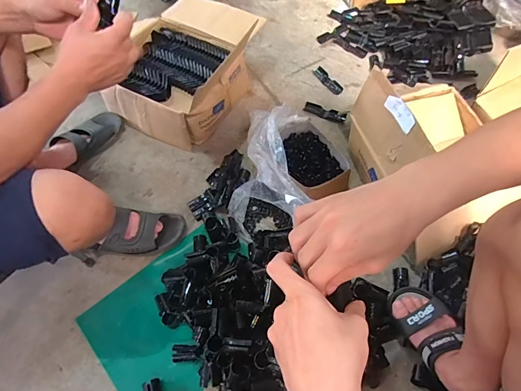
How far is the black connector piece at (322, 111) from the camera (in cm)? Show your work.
Opposite edges: (304, 107), (345, 119)
Physical size ≈ 12.9 cm
Size in the image = √((345 - 304)² + (119 - 107)²) = 43 px
Focal length ≈ 350 px
Depth = focal length × physical size / size in the image = 350 × 12.9 / 43 = 105.0 cm
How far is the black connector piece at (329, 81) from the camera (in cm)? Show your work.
Opposite edges: (315, 69), (341, 93)
Physical size ≈ 11.2 cm
Size in the image = √((341 - 315)² + (93 - 69)²) = 35 px
Depth = focal length × physical size / size in the image = 350 × 11.2 / 35 = 112.0 cm
